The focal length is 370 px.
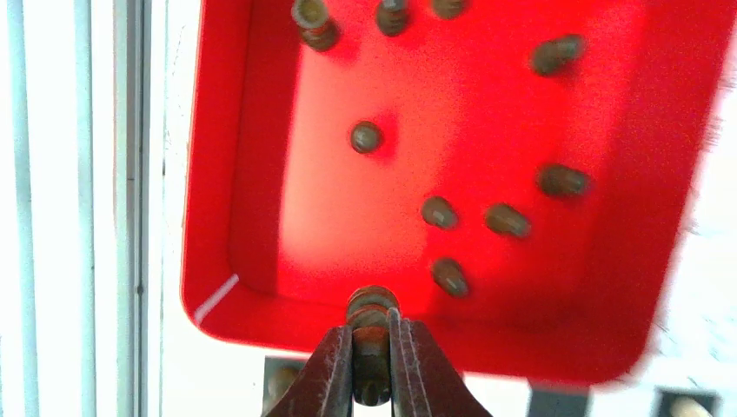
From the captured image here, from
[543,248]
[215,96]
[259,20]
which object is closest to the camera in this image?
[215,96]

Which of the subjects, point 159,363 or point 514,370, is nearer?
point 514,370

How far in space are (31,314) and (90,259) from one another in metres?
0.043

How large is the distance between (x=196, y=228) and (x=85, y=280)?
10.1 centimetres

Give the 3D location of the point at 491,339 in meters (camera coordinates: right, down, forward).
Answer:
(0.059, 0.062, 0.181)

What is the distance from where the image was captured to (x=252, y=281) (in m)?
0.192

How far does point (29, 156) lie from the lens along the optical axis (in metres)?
0.180

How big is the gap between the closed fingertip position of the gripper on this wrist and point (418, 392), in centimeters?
3.8

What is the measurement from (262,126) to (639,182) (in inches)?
6.88

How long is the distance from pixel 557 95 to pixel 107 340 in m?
0.264

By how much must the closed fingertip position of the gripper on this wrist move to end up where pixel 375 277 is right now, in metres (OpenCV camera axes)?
(0.001, 0.000, 0.099)

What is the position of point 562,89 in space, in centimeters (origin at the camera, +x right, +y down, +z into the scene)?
(9.4, -5.9, 18.1)

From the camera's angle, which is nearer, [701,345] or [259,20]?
[259,20]

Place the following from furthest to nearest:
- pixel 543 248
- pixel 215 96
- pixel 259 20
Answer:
pixel 543 248 → pixel 259 20 → pixel 215 96

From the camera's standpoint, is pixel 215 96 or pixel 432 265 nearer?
pixel 215 96

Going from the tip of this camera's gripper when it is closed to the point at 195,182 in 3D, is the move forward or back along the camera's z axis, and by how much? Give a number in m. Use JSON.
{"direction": "forward", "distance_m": 0.038}

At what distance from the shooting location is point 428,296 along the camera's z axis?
19.6 cm

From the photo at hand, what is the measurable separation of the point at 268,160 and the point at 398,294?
3.73 inches

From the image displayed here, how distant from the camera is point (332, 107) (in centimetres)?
18.0

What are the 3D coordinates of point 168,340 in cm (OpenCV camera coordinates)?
(-10.9, 6.9, 20.0)

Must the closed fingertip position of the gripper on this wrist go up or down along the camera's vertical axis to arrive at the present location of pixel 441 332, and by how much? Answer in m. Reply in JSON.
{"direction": "down", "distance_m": 0.024}

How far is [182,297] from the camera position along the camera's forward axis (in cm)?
13.5

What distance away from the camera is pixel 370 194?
0.613ft

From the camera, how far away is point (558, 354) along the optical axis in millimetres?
171

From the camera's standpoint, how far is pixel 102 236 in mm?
188

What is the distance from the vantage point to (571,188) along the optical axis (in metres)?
0.166

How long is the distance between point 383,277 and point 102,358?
15.8 cm
